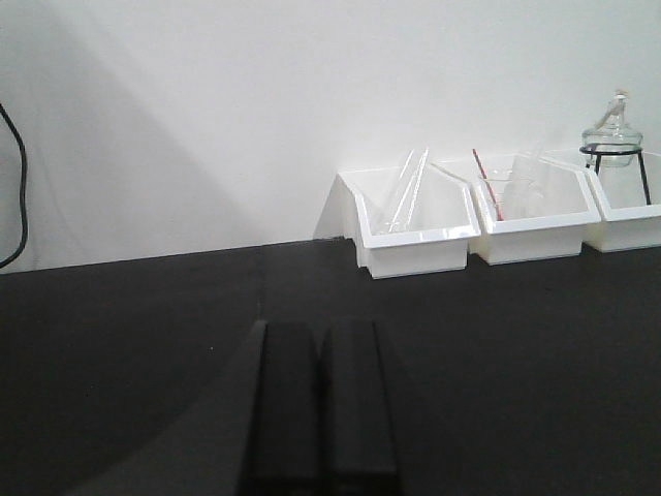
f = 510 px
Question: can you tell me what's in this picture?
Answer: a dark gripper over a black tabletop, with white bins holding a few thin rods and a clear glass vessel on a black stand along a white wall.

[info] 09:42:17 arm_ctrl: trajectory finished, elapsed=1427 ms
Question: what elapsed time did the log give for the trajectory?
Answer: the log gives 1427 ms.

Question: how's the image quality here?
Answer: a bit soft and grainy

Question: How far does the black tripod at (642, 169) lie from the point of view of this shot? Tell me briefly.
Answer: Somewhere near 30.0 inches.

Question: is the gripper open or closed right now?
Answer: it looks closed, or very nearly so.

